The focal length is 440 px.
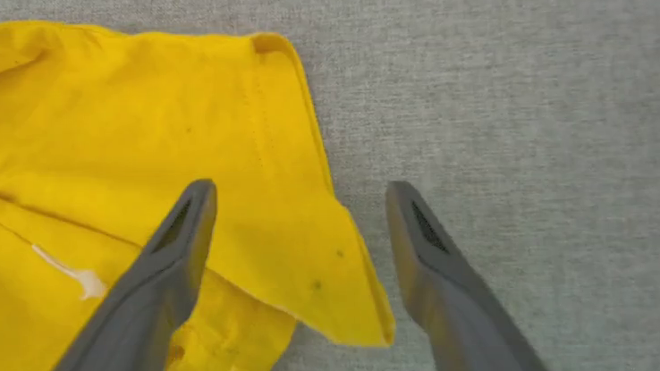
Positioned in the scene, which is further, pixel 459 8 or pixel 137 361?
pixel 459 8

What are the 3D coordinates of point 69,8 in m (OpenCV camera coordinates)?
(-0.097, -0.066, 0.153)

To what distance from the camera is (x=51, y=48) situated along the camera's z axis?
0.136 m

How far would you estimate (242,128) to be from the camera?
136 millimetres

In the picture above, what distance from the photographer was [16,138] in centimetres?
13.9

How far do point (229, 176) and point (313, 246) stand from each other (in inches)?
1.31

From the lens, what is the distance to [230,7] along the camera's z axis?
147mm

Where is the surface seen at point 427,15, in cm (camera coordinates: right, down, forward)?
(3.2, -5.5, 14.1)

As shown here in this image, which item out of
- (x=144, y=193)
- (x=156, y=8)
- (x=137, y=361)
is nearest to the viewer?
(x=137, y=361)

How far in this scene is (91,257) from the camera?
12.3 centimetres

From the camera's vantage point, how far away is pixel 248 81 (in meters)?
0.137

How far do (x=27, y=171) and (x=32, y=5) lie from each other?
70mm

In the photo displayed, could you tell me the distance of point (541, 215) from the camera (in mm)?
137

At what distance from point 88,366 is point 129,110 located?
0.095 metres

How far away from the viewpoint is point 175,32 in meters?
0.148

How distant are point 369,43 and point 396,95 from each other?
1.9 centimetres

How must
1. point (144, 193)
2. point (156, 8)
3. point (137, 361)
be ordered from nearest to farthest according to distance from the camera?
point (137, 361) → point (144, 193) → point (156, 8)

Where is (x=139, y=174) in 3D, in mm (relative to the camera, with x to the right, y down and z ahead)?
(-59, -3, 135)

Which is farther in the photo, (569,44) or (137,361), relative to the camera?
(569,44)

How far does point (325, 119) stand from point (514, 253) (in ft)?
0.229

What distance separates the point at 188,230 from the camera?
3.56 inches

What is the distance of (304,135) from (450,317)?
0.074m
